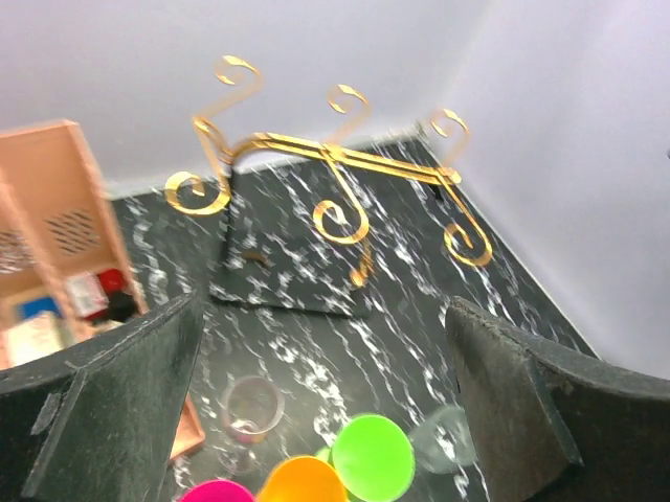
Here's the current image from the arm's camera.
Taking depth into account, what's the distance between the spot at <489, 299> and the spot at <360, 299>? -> About 26.5 cm
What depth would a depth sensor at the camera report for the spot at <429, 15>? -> About 77.9 cm
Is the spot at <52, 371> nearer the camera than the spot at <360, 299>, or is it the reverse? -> The spot at <52, 371>
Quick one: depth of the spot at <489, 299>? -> About 77.4 cm
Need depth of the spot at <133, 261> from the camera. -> About 65.6 cm
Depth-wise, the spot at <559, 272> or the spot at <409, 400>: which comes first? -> The spot at <409, 400>
